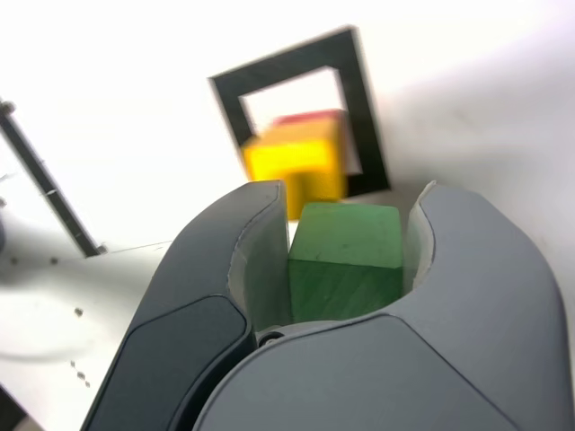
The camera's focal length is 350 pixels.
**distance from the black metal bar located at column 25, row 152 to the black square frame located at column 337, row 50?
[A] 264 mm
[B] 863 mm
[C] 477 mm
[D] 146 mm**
[A] 264 mm

